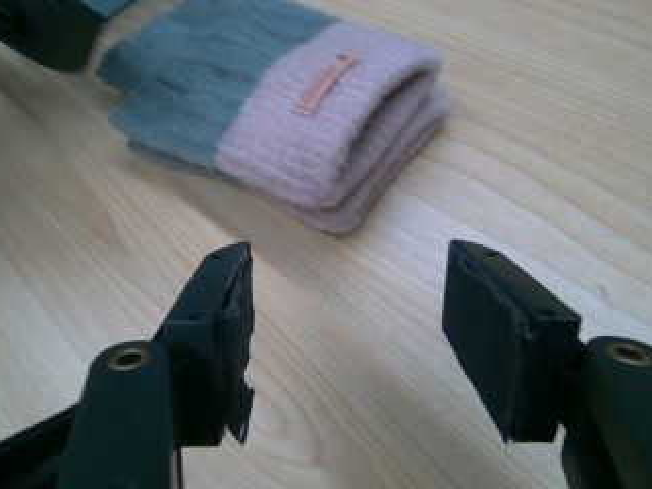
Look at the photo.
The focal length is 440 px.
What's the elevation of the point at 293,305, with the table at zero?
It's 0.0 inches up.
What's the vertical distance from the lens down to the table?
The camera is at 6.0 inches.
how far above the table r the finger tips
The drop is 1.9 inches.
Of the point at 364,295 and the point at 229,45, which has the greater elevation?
It's the point at 229,45.
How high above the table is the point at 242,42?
Its height is 0.9 inches.
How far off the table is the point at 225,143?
Its height is 1.0 inches.
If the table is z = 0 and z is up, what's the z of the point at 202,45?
Its height is 0.9 inches.
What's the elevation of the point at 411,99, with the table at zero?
It's 1.0 inches up.
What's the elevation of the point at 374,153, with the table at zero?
It's 0.8 inches up.
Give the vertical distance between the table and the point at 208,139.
It's 0.9 inches up.
